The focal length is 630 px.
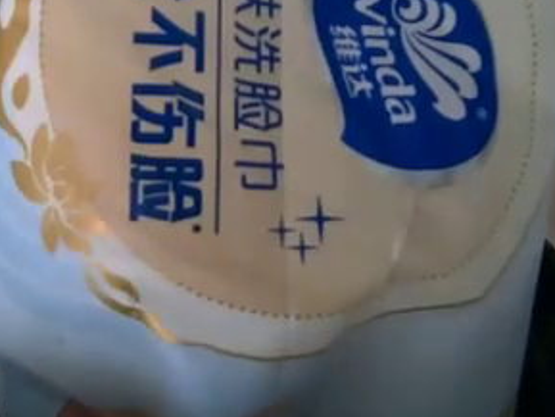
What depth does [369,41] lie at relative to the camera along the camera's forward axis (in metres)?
0.067

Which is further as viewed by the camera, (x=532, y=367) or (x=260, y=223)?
(x=532, y=367)

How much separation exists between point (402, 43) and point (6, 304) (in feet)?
0.170

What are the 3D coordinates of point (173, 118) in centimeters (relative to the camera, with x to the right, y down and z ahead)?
(-1.0, -0.9, 6.0)

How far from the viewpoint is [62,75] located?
0.190 ft

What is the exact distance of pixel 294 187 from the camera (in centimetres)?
6.4

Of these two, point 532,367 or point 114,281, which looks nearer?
point 114,281

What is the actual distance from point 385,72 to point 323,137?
0.033ft

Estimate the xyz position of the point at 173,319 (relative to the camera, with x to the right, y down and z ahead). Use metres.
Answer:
(-0.010, 0.011, 0.061)

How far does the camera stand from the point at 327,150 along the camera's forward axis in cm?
6.5

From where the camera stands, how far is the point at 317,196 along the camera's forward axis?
6.5 centimetres

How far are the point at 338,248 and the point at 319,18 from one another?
24mm

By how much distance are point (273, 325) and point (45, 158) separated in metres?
0.028

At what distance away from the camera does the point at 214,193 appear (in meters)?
0.061

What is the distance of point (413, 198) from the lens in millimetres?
69

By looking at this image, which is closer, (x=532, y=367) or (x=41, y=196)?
(x=41, y=196)

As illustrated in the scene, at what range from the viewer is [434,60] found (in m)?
0.069

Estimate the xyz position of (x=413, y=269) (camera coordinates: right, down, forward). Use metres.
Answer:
(0.014, 0.006, 0.069)

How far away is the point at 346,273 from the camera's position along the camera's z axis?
2.57 inches

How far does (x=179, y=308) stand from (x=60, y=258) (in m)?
0.013
